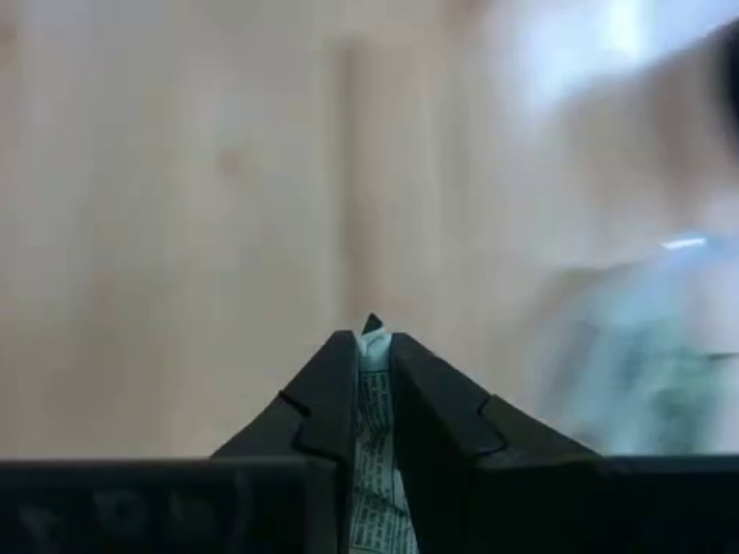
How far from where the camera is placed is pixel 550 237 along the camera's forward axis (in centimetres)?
19.3

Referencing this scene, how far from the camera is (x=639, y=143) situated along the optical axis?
8.66 inches

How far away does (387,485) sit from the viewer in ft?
0.331

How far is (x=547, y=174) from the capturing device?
195mm

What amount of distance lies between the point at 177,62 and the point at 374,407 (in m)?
0.109

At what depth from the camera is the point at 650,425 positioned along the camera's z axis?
0.199 m

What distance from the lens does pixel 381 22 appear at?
16.8 centimetres

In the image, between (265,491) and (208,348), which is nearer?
(265,491)

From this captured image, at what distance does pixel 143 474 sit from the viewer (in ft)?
0.112

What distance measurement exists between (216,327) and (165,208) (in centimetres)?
3.5

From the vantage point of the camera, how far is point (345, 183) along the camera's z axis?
15.7 cm

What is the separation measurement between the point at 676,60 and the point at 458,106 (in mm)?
128

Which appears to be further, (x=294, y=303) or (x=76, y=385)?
(x=294, y=303)

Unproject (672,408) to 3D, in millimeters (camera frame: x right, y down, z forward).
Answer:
(119, 52, 205)

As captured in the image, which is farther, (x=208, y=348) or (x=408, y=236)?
(x=408, y=236)

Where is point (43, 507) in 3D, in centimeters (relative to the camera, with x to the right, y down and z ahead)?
(-2.3, 1.7, 3.4)

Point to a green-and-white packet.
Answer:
(373, 403)

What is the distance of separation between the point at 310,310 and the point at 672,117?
0.191 metres
